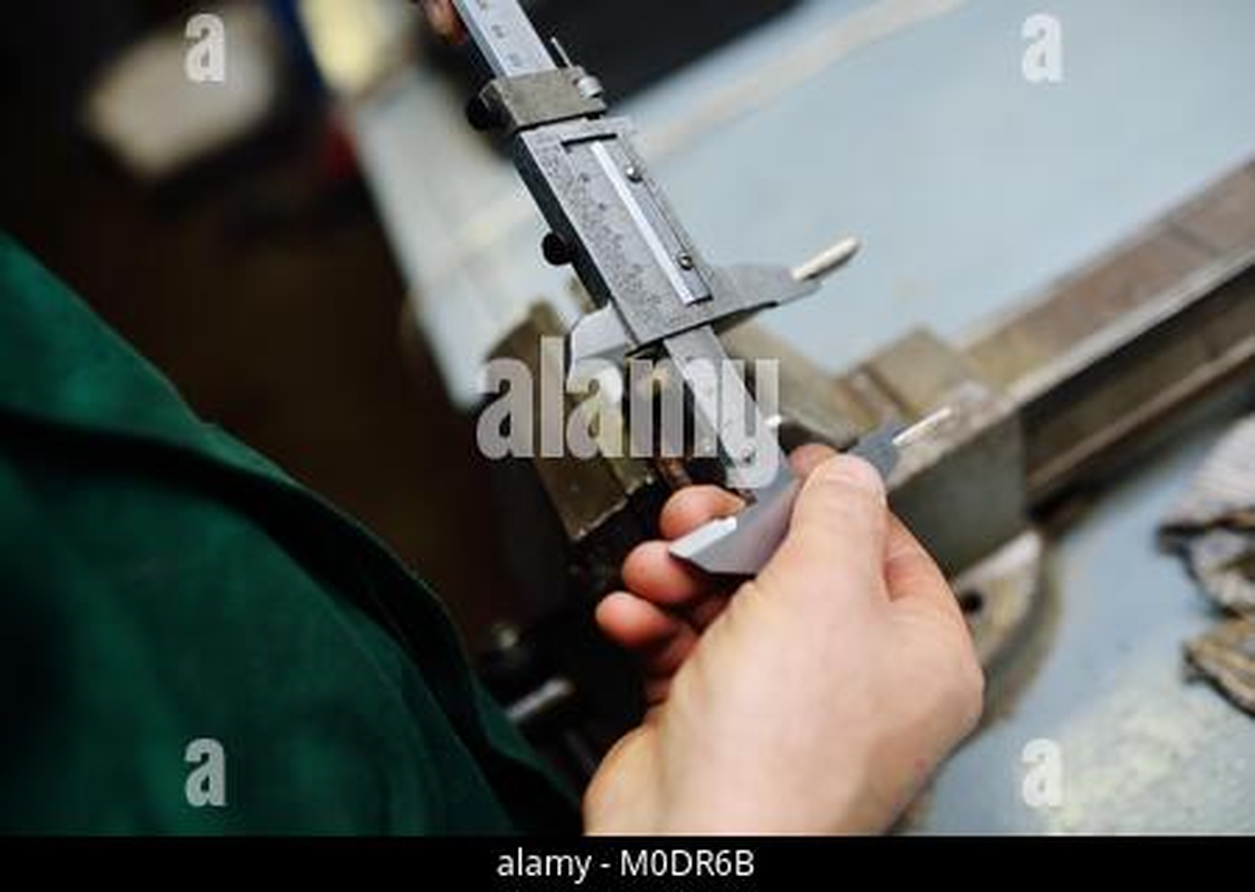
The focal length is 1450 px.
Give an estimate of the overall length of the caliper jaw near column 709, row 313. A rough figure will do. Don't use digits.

eight centimetres

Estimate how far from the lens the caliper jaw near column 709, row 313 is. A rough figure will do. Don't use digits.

thirty-nine centimetres

